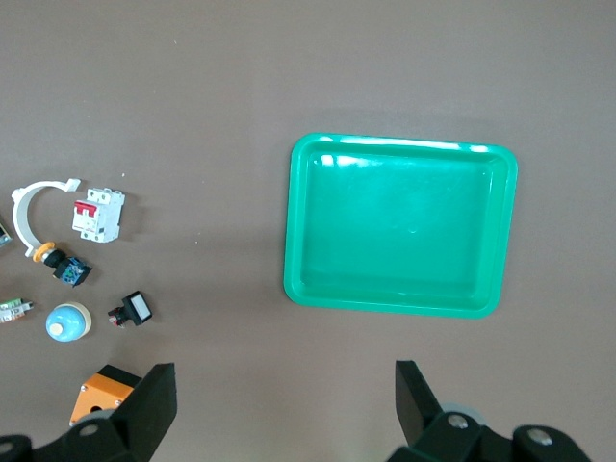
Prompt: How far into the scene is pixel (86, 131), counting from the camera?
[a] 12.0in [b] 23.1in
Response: b

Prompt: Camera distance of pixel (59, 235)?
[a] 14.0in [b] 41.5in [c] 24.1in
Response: c

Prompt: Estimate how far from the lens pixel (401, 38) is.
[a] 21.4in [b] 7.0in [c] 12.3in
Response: a

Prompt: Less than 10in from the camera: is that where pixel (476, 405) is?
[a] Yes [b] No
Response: b

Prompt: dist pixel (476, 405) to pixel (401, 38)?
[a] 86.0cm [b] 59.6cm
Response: b

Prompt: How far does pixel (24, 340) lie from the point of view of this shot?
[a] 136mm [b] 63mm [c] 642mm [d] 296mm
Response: c

